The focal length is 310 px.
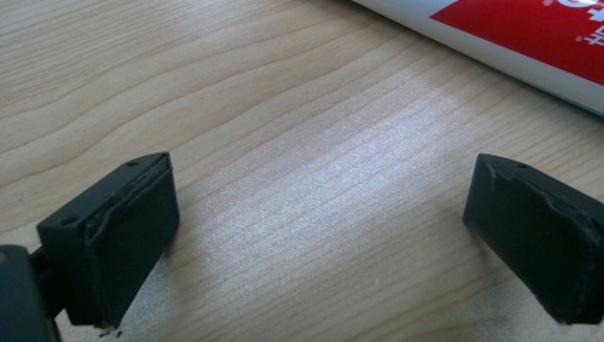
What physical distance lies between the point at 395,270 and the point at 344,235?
19 mm

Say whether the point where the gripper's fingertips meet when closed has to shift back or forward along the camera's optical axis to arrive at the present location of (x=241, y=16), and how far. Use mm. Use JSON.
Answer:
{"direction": "forward", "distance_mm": 22}

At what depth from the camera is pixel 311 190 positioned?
0.104m

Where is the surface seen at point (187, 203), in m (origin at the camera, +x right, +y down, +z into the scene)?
(-0.038, 0.010, 0.101)

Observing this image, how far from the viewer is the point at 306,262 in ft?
0.311

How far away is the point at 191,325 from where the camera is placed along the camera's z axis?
0.087m

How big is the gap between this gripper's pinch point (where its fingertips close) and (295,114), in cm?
2.6

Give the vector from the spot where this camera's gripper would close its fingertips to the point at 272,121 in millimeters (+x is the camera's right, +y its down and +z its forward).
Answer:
(-21, -20, 2)

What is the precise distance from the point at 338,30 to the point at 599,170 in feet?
0.363

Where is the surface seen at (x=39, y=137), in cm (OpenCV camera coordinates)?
(-9.3, -1.2, 10.8)

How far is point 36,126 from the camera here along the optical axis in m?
0.110

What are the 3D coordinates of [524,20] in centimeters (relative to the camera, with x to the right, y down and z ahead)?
(7.4, -5.0, 10.2)

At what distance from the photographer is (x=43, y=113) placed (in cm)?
11.2

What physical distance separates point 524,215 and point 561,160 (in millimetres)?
64

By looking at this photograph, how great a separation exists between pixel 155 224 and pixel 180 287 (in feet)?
0.083

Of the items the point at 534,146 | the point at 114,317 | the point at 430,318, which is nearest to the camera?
the point at 114,317

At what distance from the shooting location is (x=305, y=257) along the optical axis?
95mm

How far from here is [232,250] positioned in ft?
0.314

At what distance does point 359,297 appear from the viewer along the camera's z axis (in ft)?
0.301

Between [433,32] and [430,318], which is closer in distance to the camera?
[430,318]

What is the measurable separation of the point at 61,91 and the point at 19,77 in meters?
0.019

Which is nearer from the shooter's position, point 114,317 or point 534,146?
point 114,317

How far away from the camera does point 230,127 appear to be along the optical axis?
0.112m

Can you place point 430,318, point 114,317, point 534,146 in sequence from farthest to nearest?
point 534,146 → point 430,318 → point 114,317

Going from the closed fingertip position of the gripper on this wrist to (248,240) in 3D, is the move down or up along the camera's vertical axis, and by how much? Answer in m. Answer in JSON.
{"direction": "down", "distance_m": 0.020}

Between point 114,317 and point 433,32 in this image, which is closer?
point 114,317

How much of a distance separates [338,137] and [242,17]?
70mm
